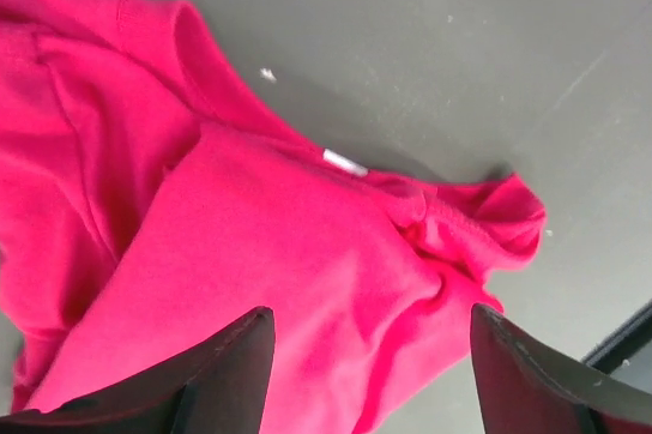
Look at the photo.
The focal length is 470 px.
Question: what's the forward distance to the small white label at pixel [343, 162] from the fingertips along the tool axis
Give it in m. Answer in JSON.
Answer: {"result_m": 0.088}

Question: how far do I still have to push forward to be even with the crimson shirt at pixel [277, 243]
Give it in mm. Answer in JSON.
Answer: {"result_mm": 41}

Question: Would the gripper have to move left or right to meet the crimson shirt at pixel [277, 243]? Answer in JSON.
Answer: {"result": "left"}

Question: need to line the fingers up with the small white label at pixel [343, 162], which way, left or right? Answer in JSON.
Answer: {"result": "left"}

